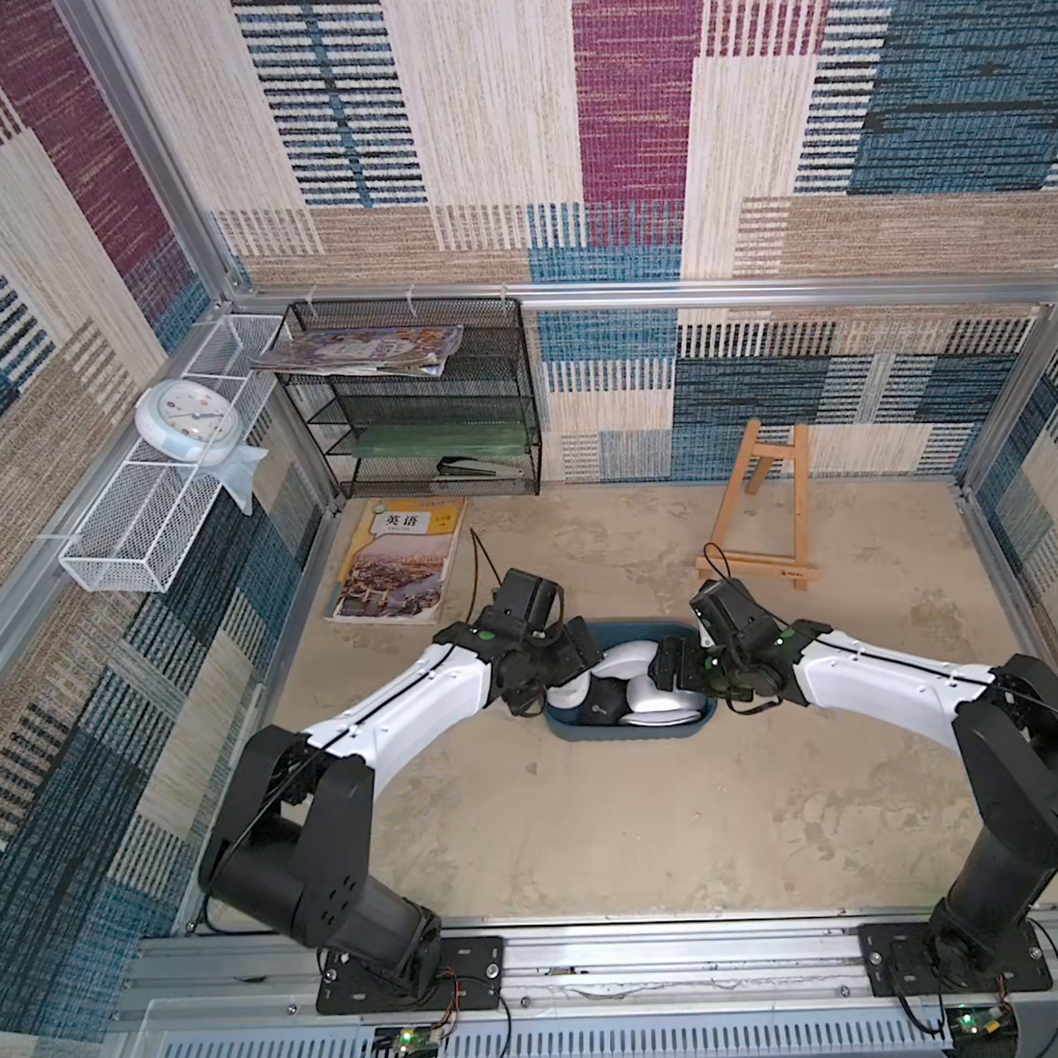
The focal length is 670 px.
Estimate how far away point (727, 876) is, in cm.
81.4
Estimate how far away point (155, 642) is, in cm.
80.5
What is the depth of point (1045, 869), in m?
0.485
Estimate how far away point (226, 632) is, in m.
0.941
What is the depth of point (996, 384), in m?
1.110
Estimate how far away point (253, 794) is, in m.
0.452
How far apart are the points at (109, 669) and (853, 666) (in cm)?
78.3
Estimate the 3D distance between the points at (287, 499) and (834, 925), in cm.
102.9
